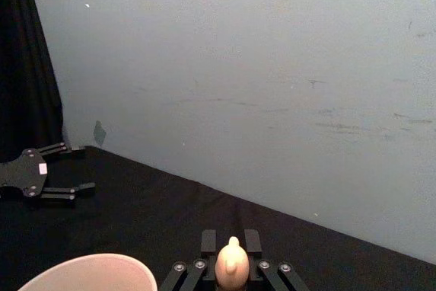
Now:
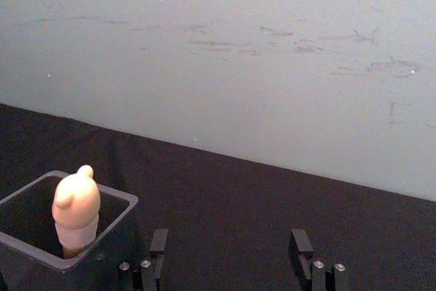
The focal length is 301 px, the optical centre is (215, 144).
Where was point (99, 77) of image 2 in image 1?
[226, 148]
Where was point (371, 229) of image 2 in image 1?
out of view
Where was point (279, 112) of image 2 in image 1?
[415, 198]
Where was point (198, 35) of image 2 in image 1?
[327, 118]
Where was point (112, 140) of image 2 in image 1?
[236, 208]
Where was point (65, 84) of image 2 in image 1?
[196, 152]
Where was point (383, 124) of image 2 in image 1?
out of view
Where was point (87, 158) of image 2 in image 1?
[215, 221]
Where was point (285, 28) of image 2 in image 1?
[424, 116]
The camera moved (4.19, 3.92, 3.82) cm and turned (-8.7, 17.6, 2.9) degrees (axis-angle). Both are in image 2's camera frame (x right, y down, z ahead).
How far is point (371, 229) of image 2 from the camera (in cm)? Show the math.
Same point in image 1: out of view, so can't triangulate
Depth: about 32.1 cm
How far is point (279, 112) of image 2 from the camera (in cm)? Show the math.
Same point in image 1: (415, 198)
Lens distortion: small
Corrected for the turn = (415, 198) rotated by (8.7, -17.6, -2.9) degrees = (301, 141)
Disparity in y = 141 - 112 = 29 px
Pixels from centre = 141 - 144 = -3 px
Depth = (focal length * move down - pixels from centre * move ahead) / disparity = (301 * 3.92 - (-3) * 3.82) / 29 = (1179.92 - (-11.46)) / 29 = 1191.38 / 29 = 41.1 cm
